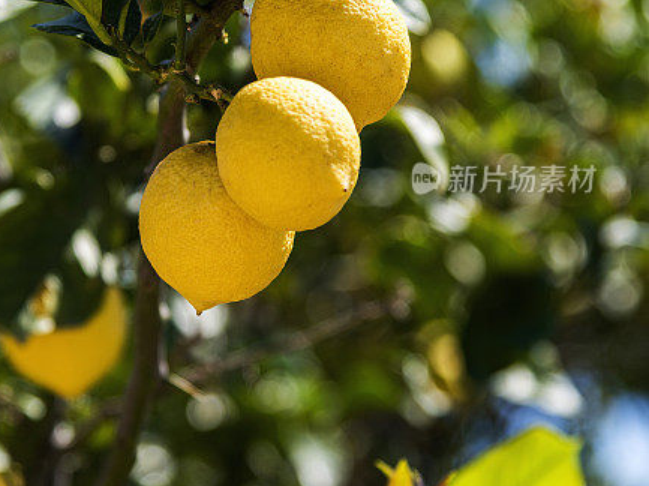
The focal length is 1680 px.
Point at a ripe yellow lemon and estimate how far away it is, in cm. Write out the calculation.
Position in the image: (206, 233)
Opposite edges: (158, 167), (251, 294)
Size in the image = sqrt((251 - 158)**2 + (294 - 167)**2) = 157 px
True size ~ 6.1 cm
Depth = focal length * true size / size in the image = 1680 * 6.1 / 157 = 65.3 cm
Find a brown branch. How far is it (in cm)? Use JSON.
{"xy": [117, 456], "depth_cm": 81.9}
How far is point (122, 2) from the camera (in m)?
0.700
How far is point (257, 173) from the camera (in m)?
0.618
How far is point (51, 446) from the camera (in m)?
1.077
